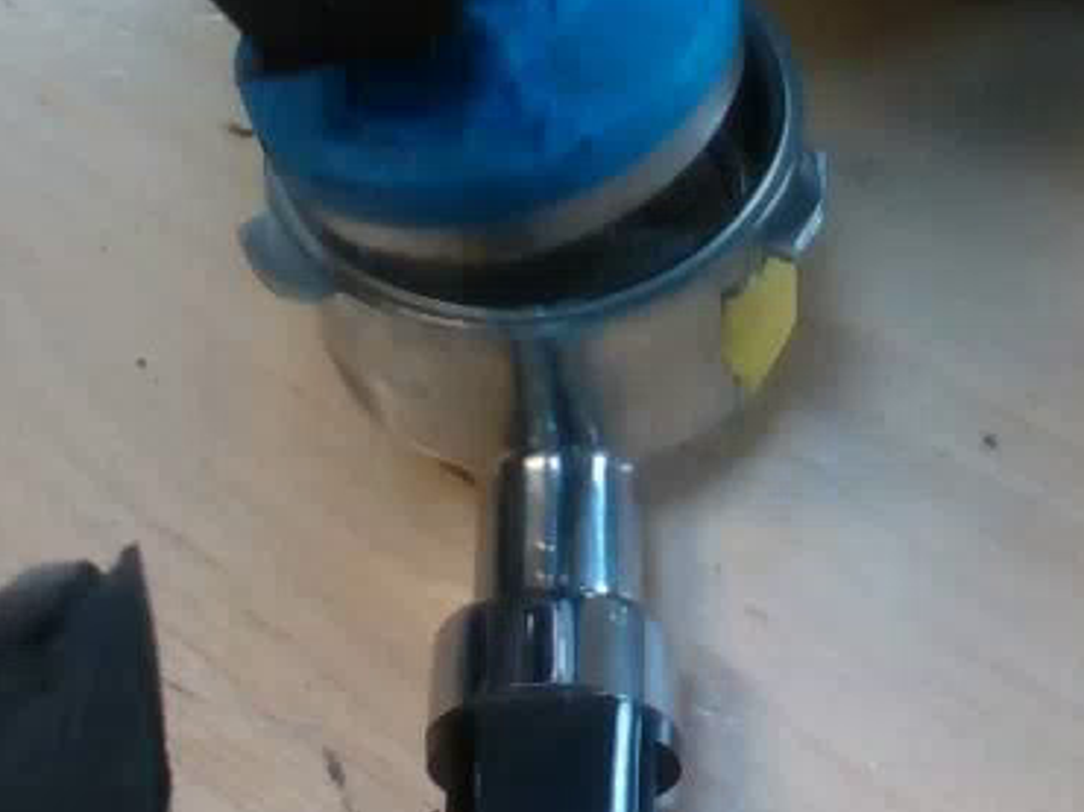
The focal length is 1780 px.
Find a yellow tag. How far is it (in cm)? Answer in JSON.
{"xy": [763, 312], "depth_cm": 19.7}
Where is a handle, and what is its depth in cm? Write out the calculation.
Position in the image: (549, 772)
Edge pixels: (449, 807), (654, 807)
Apparent size = 654 − 449 = 205 px
Real size ≈ 2.0 cm
Depth = focal length × real size / apparent size = 1780 × 2.0 / 205 = 17.4 cm
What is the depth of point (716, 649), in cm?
20.3
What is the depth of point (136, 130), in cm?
24.7
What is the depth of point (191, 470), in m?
0.217
